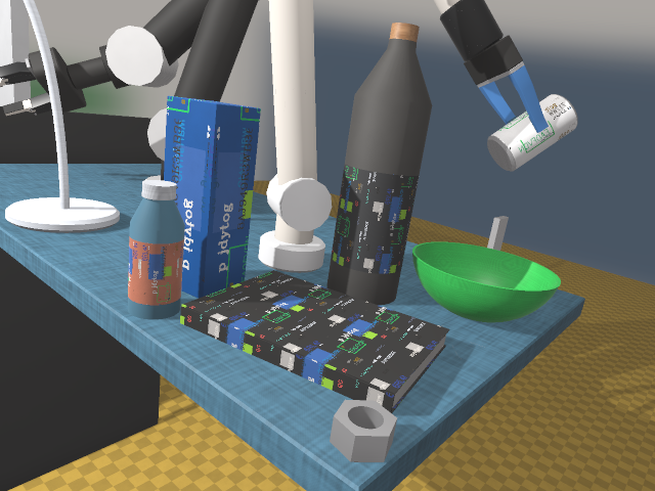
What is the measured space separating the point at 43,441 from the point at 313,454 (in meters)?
1.321

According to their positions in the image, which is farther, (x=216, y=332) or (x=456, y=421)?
(x=216, y=332)

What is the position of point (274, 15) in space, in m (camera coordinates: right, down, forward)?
(-0.061, -0.268, 0.567)

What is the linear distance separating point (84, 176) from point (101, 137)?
0.203 metres

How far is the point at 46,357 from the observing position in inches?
49.65

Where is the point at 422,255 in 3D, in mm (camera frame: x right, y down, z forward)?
(124, 13, 637)

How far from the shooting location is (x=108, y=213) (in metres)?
0.732

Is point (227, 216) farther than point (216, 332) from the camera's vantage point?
Yes

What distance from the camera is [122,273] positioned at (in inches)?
22.12

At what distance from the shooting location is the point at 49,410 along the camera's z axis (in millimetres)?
1309

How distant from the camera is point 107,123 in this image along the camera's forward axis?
47.72 inches

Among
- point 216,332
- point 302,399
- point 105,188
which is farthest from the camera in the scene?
point 105,188

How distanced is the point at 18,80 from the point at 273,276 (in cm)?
66.4

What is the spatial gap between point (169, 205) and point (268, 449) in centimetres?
23.5

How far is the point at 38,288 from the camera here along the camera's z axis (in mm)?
1197

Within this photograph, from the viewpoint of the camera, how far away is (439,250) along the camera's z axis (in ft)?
2.169

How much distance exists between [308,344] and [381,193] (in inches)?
7.80

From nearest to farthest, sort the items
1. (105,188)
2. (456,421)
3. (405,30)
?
(456,421), (405,30), (105,188)

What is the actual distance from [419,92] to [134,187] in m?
0.703

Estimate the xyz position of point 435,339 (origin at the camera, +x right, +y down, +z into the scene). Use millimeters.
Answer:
(103, 89, 463)

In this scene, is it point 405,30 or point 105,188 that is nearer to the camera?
point 405,30

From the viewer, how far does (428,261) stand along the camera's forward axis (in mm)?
646

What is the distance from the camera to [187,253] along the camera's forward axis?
0.521 metres
